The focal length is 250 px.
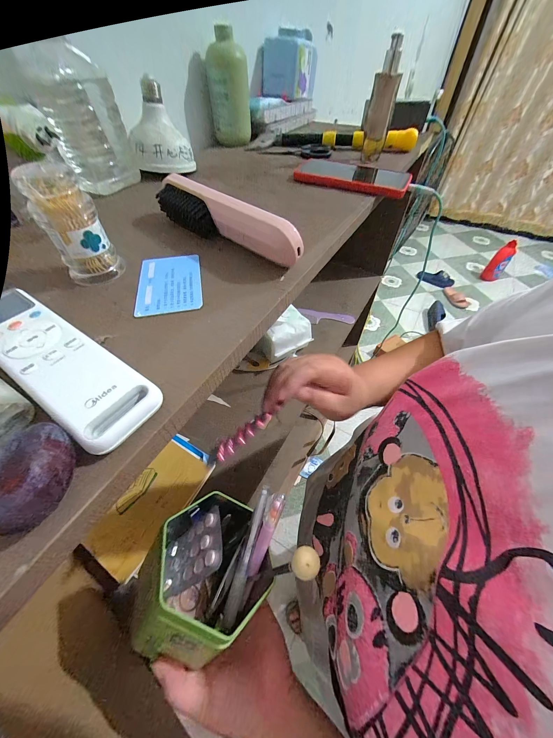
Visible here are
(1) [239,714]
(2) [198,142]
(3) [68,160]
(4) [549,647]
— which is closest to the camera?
(4) [549,647]

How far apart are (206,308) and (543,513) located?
24.5 cm

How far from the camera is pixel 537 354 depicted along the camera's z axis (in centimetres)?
16.9

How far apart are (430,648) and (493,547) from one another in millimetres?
61

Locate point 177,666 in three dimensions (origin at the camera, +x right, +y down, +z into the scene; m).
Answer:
(-0.077, 0.231, 0.197)

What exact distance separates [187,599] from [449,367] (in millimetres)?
309

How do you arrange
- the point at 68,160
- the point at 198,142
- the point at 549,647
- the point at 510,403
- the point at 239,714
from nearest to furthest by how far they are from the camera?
the point at 549,647 < the point at 510,403 < the point at 239,714 < the point at 68,160 < the point at 198,142

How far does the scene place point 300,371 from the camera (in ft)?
0.73

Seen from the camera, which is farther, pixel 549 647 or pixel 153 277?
pixel 153 277

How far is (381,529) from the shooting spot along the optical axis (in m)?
0.18

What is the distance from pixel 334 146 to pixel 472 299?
220.1 centimetres

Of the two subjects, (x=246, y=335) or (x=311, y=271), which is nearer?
(x=246, y=335)

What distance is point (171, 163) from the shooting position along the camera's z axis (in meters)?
0.38

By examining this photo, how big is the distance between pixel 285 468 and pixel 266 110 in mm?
1234

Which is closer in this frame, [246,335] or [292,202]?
[246,335]

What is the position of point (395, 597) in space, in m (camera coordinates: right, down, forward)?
(0.072, 0.139, 0.154)

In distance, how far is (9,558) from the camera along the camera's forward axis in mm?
108

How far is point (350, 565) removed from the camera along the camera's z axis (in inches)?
7.45

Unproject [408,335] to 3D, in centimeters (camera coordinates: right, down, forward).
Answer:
(93.4, -23.8, 179.2)

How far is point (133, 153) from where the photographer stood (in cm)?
36.9

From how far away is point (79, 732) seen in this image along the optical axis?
202 mm

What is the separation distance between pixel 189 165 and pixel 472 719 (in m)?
0.60

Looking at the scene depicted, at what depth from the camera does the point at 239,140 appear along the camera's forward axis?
51.6 centimetres
